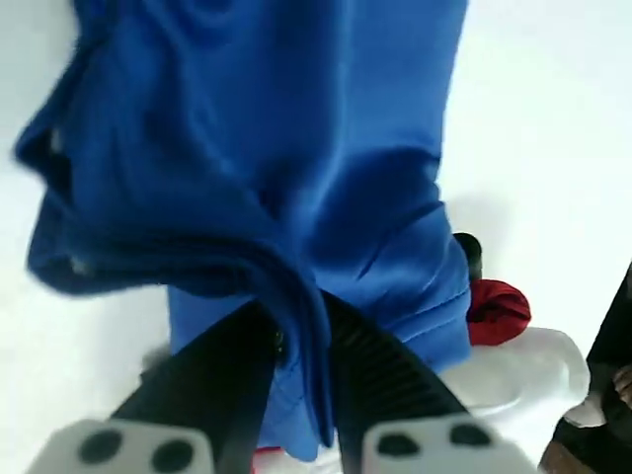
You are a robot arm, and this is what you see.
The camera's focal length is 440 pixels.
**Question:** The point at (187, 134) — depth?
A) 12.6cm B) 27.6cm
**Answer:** A)

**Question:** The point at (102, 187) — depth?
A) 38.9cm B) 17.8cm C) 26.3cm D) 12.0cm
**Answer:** D)

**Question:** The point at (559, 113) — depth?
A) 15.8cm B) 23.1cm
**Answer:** B)

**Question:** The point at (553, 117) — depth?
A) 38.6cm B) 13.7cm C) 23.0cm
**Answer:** C)

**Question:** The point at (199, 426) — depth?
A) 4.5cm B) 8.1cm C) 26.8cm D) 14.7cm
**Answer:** B)

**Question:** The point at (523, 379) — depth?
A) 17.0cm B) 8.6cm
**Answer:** A)

